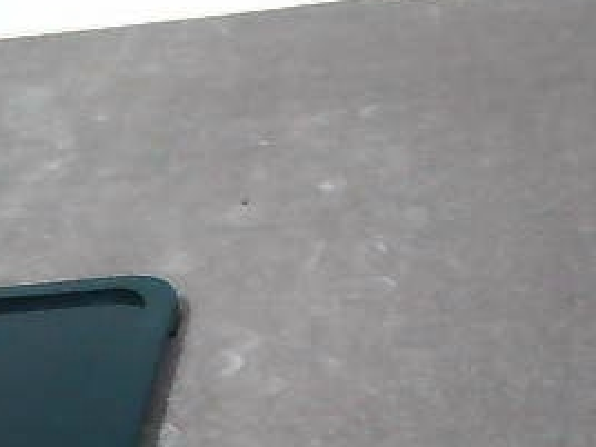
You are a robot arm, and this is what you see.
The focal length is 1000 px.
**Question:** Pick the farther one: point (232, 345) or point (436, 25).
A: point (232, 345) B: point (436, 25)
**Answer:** B

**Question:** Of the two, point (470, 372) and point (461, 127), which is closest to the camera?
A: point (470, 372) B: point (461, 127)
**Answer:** A

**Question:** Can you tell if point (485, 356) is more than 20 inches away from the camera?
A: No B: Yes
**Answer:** A

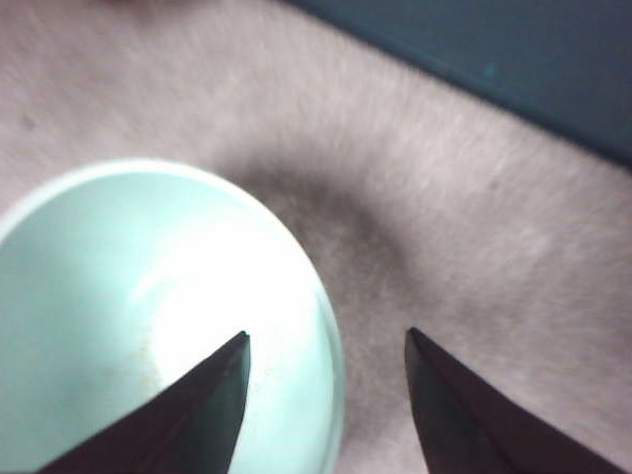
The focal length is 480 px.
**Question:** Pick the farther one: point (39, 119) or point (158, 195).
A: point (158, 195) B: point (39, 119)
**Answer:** B

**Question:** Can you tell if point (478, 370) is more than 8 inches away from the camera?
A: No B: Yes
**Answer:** A

